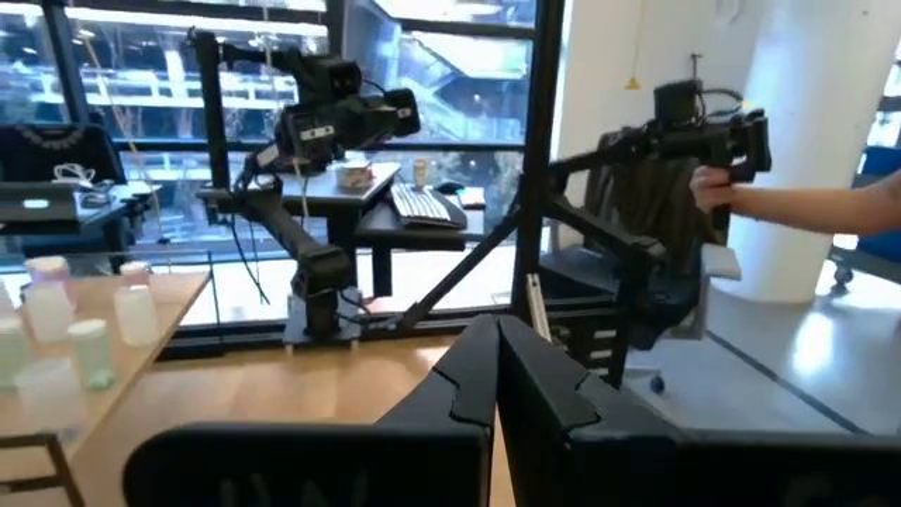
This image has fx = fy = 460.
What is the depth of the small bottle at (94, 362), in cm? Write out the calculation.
True size ≈ 6.6 cm
Edge pixels: (85, 320), (100, 389)
Size in pixels = √((100 - 85)² + (389 - 320)²) = 71 px
Depth = focal length × true size / size in pixels = 460 × 6.6 / 71 = 42.8 cm
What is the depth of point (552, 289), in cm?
190.0
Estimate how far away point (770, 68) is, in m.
3.10
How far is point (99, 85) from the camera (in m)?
3.12
